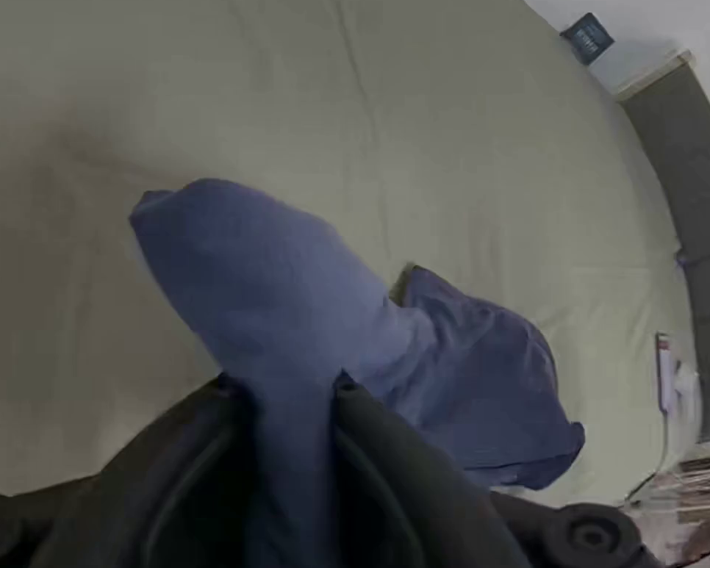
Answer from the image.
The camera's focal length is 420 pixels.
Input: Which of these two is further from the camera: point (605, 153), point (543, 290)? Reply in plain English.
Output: Point (605, 153), I'd say.
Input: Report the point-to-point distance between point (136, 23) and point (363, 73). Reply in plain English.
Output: About 20 cm.
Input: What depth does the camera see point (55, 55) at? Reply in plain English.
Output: Around 18 cm.
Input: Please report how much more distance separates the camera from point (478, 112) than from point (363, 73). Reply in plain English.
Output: Just about 12 cm.
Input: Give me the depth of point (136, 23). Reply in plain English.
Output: Roughly 22 cm.
